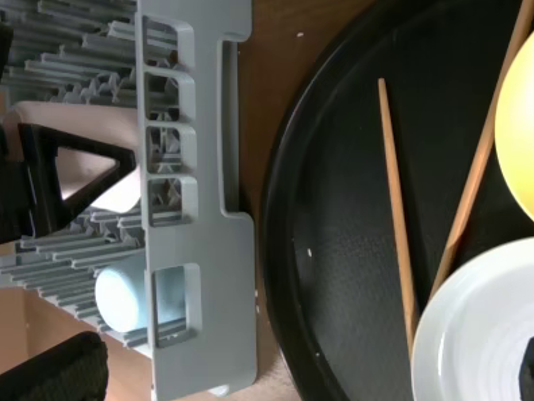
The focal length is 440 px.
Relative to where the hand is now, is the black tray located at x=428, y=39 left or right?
right
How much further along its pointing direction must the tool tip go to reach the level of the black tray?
9 in
